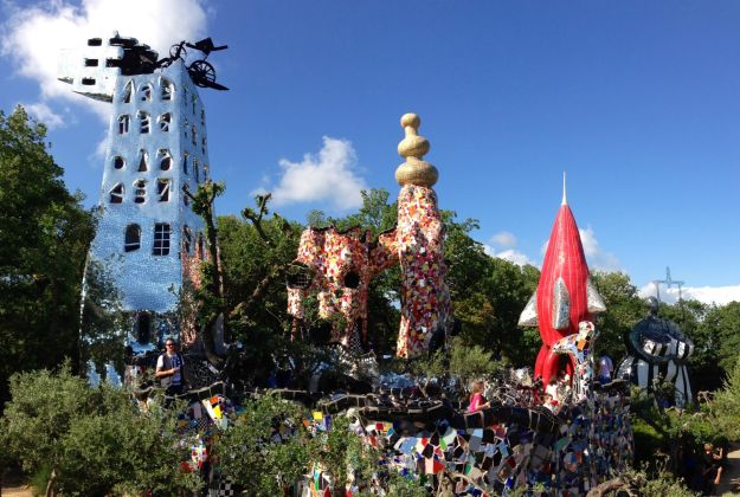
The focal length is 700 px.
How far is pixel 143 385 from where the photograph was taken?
979 cm

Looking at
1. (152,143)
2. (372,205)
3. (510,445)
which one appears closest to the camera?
(510,445)

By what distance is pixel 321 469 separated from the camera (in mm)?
7152

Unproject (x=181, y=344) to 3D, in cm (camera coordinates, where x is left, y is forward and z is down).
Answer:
(392, 1454, 201)

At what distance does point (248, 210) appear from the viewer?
12.9m

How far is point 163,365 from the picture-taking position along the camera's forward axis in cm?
879

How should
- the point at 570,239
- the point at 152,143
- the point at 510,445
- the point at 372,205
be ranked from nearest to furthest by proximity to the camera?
the point at 510,445 < the point at 570,239 < the point at 152,143 < the point at 372,205

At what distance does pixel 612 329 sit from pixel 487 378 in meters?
17.0

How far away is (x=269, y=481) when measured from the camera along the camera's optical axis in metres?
6.52

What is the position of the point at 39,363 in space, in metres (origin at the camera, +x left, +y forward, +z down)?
(7.65, 16.19, 2.67)

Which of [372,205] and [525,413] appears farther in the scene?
[372,205]

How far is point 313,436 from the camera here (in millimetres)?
7680

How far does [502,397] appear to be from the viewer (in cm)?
1017

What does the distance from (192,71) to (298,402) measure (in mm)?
12180

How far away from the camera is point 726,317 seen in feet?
105

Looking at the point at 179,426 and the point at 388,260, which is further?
the point at 388,260

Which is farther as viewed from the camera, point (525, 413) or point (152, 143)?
point (152, 143)

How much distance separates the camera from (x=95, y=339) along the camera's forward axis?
48.6 feet

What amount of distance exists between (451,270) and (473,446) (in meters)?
16.4

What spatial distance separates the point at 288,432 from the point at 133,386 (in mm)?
2699

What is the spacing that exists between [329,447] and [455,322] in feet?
29.7

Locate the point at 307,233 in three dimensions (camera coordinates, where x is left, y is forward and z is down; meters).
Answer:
(1.29, 14.36, -0.30)

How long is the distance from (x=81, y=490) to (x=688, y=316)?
3373 cm
